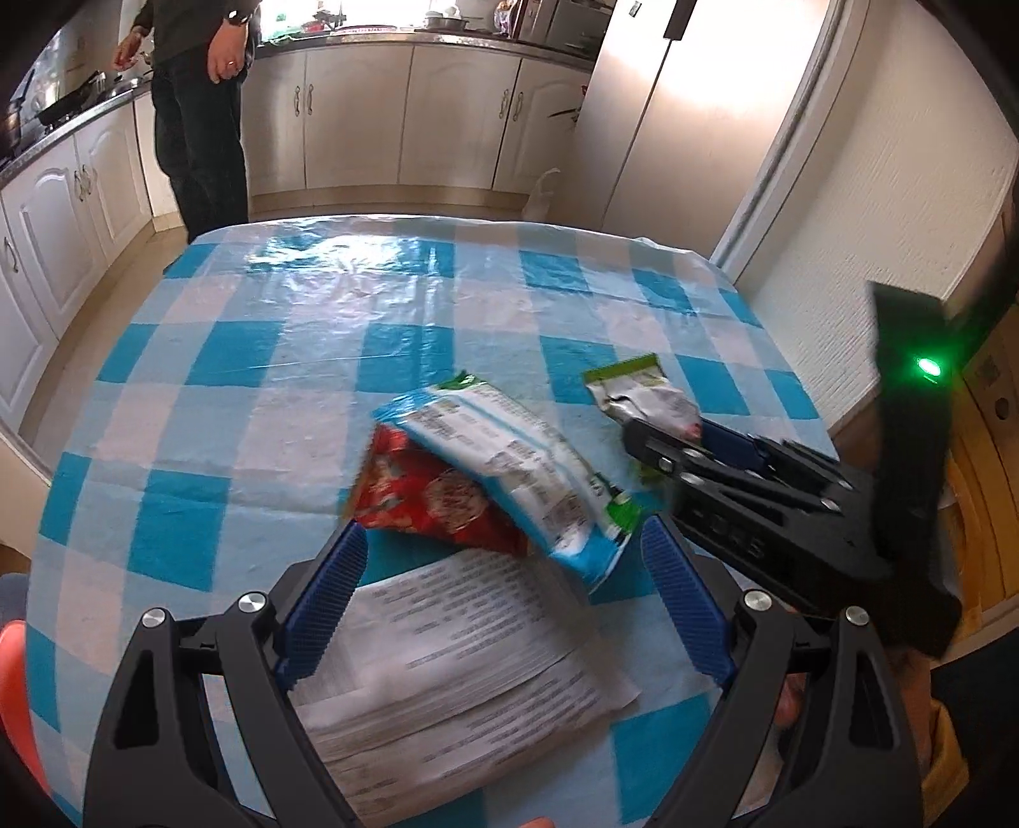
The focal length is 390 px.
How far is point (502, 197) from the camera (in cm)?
153.4
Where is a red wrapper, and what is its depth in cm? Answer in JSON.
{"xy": [408, 490], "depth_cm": 15.2}
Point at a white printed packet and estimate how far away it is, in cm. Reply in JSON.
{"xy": [581, 521], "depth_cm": 14.7}
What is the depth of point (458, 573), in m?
0.139
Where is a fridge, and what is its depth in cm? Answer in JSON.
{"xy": [684, 110], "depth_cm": 53.4}
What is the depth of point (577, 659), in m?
0.133
